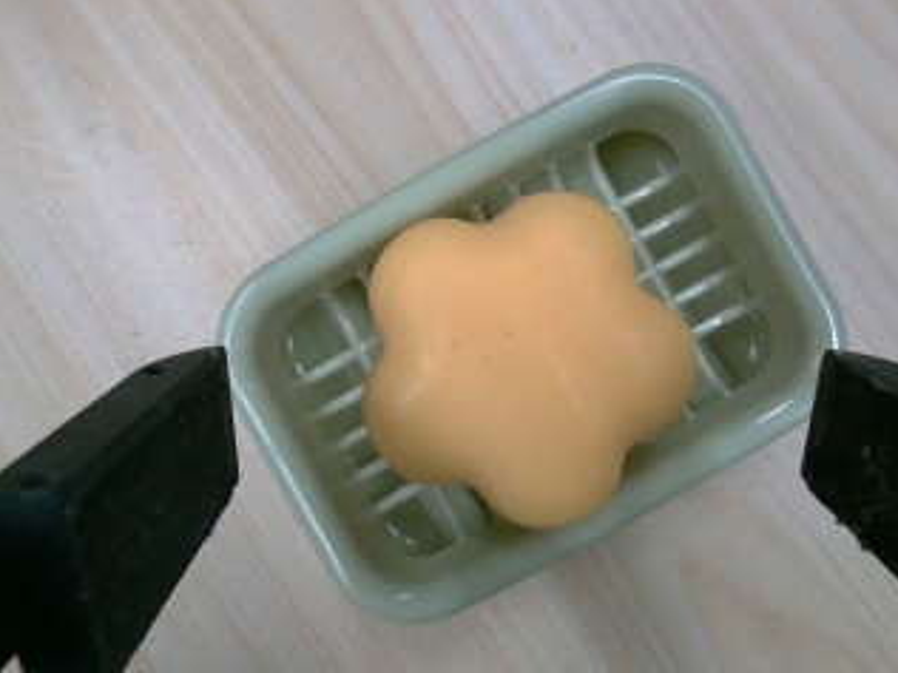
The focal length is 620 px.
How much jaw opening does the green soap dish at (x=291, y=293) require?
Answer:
I'd say 85 millimeters.
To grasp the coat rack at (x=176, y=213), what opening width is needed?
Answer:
I don't see any coat rack in this image.
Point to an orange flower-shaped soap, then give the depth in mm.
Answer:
(x=529, y=359), 111 millimeters
